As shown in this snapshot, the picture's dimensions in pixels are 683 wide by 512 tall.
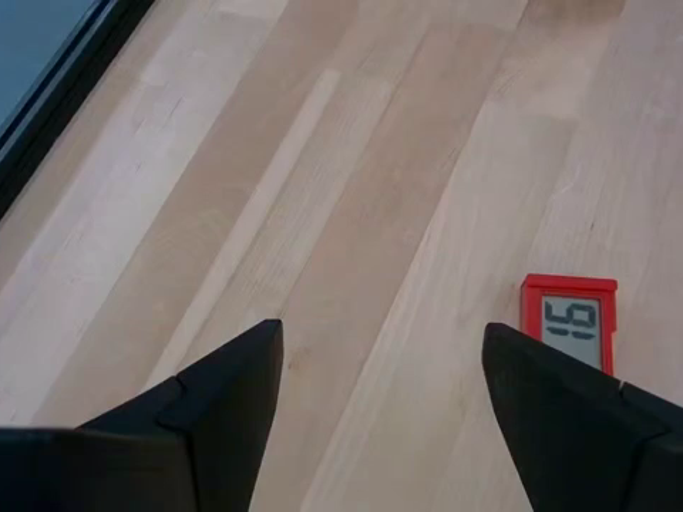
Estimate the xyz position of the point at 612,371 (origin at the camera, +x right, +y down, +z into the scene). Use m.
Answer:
(0.105, 0.045, 0.177)

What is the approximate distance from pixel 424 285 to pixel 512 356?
0.12 meters

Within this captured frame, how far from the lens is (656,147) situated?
8.51 inches

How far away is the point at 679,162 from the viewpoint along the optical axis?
0.21 meters

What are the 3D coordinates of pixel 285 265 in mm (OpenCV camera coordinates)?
(-28, 5, 232)

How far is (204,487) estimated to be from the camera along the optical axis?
63 mm

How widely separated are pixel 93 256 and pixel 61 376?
2.58 inches

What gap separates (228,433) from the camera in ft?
0.23

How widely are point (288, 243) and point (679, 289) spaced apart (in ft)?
0.58

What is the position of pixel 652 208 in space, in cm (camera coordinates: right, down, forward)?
(14.0, -2.1, 20.7)

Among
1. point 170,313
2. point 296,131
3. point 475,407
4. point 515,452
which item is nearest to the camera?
point 515,452

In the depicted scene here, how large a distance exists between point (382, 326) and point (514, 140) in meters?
0.12

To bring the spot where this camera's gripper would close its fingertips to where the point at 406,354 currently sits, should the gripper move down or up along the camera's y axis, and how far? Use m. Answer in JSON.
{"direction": "down", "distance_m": 0.024}

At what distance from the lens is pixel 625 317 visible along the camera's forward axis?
0.19 metres

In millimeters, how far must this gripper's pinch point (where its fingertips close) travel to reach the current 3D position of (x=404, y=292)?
108

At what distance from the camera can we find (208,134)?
271mm

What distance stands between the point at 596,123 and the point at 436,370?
145 millimetres

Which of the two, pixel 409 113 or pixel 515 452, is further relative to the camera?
pixel 409 113

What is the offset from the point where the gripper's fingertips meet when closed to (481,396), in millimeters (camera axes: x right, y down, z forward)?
(49, 39, 83)

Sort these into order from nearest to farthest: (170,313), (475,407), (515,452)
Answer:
(515,452) → (475,407) → (170,313)

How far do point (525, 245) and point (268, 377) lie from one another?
0.16m

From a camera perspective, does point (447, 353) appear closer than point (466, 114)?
Yes

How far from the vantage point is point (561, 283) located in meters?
0.19

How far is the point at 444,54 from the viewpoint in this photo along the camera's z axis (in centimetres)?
25.9

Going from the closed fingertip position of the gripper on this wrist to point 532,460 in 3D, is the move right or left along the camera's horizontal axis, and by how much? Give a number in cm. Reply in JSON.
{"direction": "right", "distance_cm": 2.5}

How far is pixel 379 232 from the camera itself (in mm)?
228
